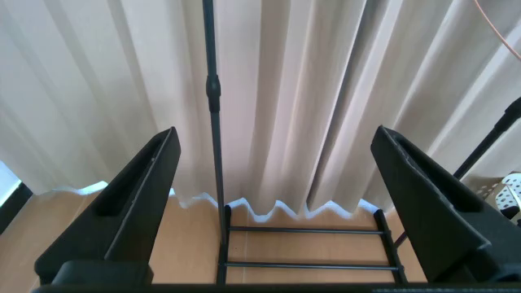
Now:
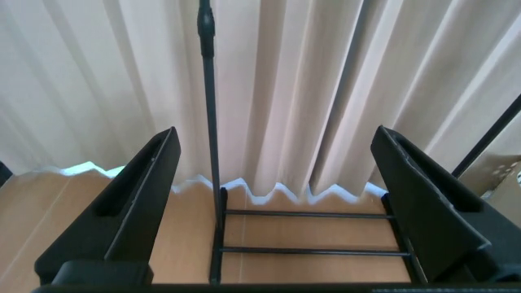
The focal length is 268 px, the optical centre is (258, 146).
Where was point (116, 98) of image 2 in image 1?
[130, 130]
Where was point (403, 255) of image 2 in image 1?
[392, 270]
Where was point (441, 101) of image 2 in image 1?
[424, 132]
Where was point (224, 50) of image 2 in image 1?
[227, 93]
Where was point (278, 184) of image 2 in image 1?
[278, 201]
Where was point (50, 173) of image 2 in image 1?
[66, 192]
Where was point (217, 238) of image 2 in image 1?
[222, 252]
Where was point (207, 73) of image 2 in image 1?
[213, 124]
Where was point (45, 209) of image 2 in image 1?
[64, 227]
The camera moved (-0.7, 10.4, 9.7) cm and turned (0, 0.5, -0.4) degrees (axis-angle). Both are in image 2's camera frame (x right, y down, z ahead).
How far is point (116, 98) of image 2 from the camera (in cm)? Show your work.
Same point in image 1: (130, 130)
Lens distortion: small
Without the rotation = (130, 130) rotated by (0, -0.5, 0.4) degrees = (127, 129)
Disparity in y = 129 - 98 = 31 px
Pixels from centre = 129 - 146 = -17 px
Depth = (focal length * move down - pixels from centre * move ahead) / disparity = (268 * 10.4 - (-17) * 9.7) / 31 = (2787.2 - (-164.9)) / 31 = 2952.1 / 31 = 95.2 cm
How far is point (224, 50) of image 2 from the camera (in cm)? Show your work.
Same point in image 1: (227, 93)
Lens distortion: small
Without the rotation = (227, 93) rotated by (0, -0.5, 0.4) degrees = (225, 93)
Disparity in y = 93 - 50 = 43 px
Pixels from centre = 93 - 146 = -53 px
Depth = (focal length * move down - pixels from centre * move ahead) / disparity = (268 * 10.4 - (-53) * 9.7) / 43 = (2787.2 - (-514.1)) / 43 = 3301.3 / 43 = 76.8 cm
